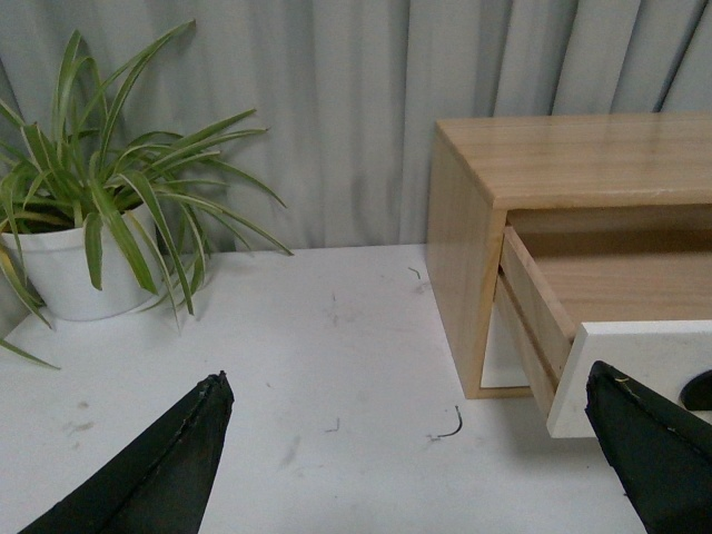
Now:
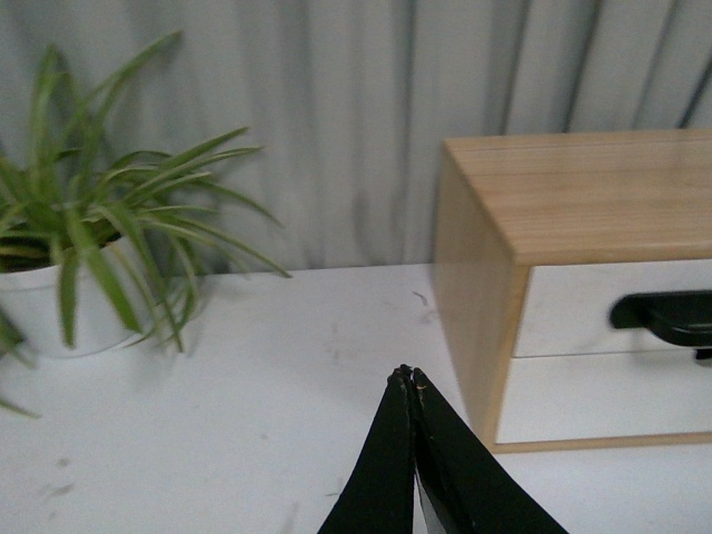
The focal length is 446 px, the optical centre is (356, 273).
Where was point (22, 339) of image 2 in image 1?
[42, 304]
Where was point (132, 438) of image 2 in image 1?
[147, 387]
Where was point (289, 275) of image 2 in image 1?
[292, 253]
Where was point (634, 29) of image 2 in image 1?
[609, 21]
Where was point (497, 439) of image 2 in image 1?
[482, 384]
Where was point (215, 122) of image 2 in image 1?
[225, 105]
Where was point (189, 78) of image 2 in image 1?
[202, 63]
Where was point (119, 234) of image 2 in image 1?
[137, 202]
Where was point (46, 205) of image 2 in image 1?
[70, 174]
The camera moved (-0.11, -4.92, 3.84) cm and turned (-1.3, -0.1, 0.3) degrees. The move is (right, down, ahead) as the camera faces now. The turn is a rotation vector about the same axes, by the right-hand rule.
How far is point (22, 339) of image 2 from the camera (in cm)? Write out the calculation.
Same point in image 1: (42, 304)
Lens distortion: small
Without the rotation = (42, 304) rotated by (1.3, 0.1, -0.3) degrees = (44, 295)
Shift in y = 295 − 339 = -44 px
Pixels from centre = 295 − 273 = 22 px
Depth = (focal length × move down − pixels from centre × move ahead) / shift = (446 × (-4.92) − 22 × 3.84) / (-44) = (-2194.32 − 84.48) / (-44) = -2278.8 / (-44) = 51.8 cm
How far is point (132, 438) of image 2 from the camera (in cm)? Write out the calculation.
Same point in image 1: (147, 387)
Lens distortion: small
Without the rotation = (147, 387) rotated by (1.3, 0.1, -0.3) degrees = (150, 377)
Shift in y = 377 − 438 = -61 px
Pixels from centre = 377 − 273 = 104 px
Depth = (focal length × move down − pixels from centre × move ahead) / shift = (446 × (-4.92) − 104 × 3.84) / (-61) = (-2194.32 − 399.36) / (-61) = -2593.68 / (-61) = 42.5 cm
